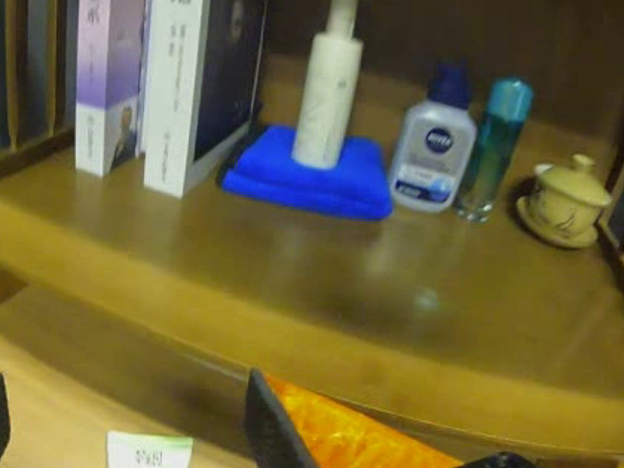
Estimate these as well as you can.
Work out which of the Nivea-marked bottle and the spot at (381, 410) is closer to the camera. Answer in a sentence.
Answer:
The nearer one is the spot at (381, 410).
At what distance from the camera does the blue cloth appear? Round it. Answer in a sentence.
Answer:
That's 0.37 m.
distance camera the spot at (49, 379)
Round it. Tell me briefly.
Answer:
Looks like 0.30 m.
